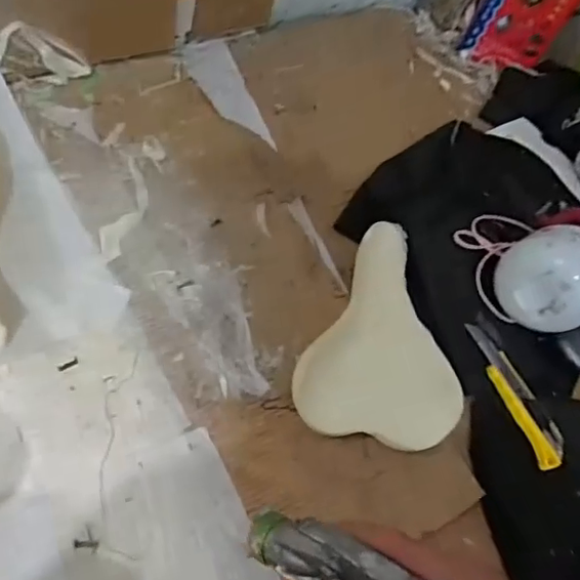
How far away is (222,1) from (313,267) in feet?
1.345

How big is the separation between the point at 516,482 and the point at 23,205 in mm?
632

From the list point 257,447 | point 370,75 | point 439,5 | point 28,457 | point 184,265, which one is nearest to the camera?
point 28,457

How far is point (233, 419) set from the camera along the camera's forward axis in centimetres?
61.4

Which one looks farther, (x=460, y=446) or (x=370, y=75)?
(x=370, y=75)

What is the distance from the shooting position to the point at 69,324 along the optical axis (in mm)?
619

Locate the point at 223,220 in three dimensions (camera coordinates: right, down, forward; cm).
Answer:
(-8.5, -8.3, 72.3)

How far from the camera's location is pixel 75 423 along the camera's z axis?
571mm

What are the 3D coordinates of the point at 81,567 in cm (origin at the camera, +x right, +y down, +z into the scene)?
(-19.5, 26.1, 51.0)

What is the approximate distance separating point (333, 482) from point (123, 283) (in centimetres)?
31.6

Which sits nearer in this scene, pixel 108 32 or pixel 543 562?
pixel 543 562

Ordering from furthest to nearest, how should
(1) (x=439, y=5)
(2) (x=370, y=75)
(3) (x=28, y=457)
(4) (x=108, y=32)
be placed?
(1) (x=439, y=5)
(2) (x=370, y=75)
(4) (x=108, y=32)
(3) (x=28, y=457)

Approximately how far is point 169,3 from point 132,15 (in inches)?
2.04

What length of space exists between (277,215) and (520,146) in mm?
354

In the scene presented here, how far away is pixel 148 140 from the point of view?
758 millimetres

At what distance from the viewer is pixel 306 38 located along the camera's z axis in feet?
2.987

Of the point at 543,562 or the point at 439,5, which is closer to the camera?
the point at 543,562

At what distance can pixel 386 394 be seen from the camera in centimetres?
62.2

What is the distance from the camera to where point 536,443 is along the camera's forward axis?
0.674m

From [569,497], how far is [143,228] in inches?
21.65

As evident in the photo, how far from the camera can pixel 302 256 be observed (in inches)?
28.83

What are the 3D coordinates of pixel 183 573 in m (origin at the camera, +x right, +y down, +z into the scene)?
(-0.099, 0.265, 0.522)

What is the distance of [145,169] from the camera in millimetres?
735
